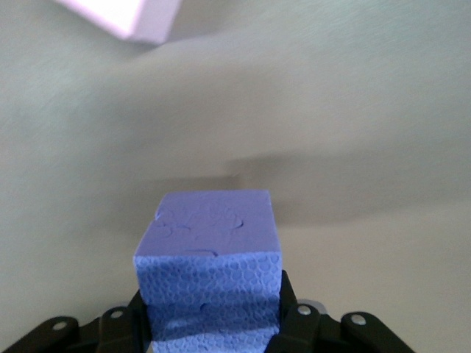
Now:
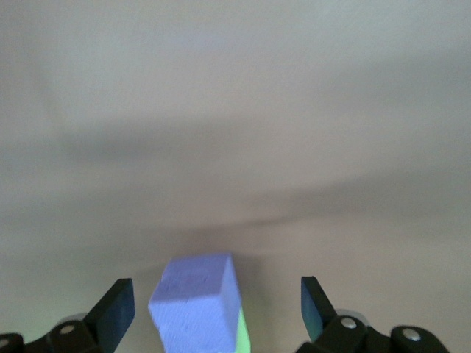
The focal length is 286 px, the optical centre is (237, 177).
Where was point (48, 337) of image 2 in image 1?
on the gripper
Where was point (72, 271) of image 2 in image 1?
out of view
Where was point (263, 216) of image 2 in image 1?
out of view
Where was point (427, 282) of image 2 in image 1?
out of view
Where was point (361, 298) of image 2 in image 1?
out of view
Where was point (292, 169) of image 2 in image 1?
out of view
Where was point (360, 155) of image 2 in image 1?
out of view
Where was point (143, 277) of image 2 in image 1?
out of view
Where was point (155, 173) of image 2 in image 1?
out of view
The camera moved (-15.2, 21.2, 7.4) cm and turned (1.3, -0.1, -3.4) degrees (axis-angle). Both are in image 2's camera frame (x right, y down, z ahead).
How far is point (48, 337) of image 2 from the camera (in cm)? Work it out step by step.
In image 1: it moves with the camera, so can't triangulate
Depth ≈ 9.9 cm
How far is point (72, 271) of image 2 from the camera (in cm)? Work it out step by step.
In image 1: out of view, so can't triangulate
Depth ≈ 27.9 cm
